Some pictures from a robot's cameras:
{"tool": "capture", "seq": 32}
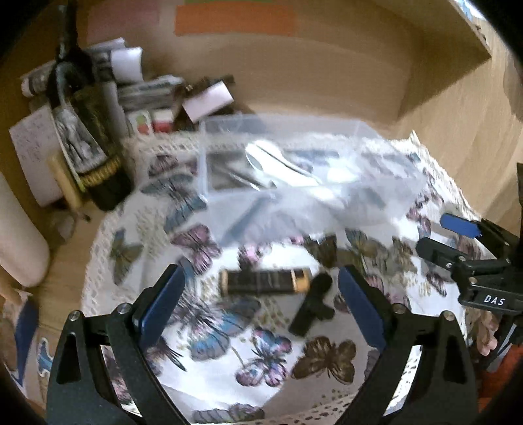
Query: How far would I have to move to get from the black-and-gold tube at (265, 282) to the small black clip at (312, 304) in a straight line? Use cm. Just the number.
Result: 4.6
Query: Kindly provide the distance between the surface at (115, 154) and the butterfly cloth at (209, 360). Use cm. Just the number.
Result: 24.2
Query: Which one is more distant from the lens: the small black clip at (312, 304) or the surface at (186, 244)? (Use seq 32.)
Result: surface at (186, 244)
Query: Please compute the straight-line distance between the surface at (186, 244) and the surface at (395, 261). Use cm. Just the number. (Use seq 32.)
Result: 23.1
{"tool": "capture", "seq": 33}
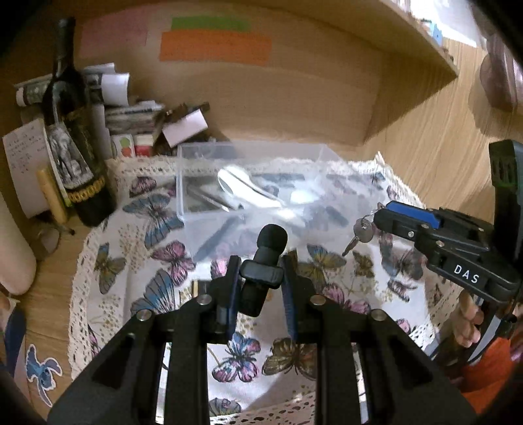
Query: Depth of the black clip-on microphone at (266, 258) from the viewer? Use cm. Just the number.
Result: 11.6
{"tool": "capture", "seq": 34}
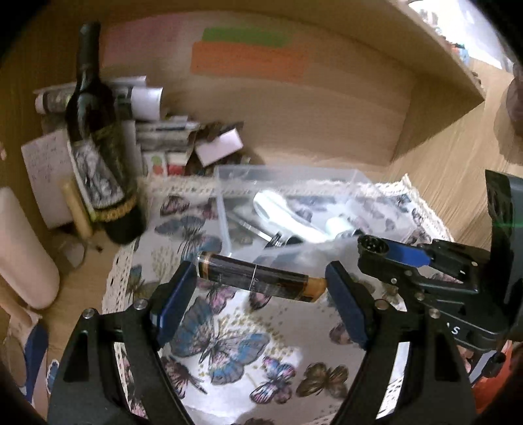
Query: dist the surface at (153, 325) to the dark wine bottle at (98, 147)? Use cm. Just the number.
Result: 18.9
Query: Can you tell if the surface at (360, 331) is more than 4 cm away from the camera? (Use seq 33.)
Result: yes
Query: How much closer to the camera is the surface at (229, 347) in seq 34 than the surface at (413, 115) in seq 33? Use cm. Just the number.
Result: 16.4
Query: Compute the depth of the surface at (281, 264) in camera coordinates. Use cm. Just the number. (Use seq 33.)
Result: 11.3
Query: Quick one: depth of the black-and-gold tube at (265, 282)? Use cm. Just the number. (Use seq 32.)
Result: 16.3
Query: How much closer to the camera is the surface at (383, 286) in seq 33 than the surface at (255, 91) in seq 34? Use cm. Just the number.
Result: 10.4
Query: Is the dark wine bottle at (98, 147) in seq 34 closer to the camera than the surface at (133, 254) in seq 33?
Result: yes
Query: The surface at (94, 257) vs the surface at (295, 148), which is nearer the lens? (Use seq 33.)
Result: surface at (94, 257)
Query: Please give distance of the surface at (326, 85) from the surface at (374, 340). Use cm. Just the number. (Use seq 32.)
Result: 42.4
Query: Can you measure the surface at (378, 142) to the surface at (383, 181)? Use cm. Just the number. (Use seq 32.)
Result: 13.0
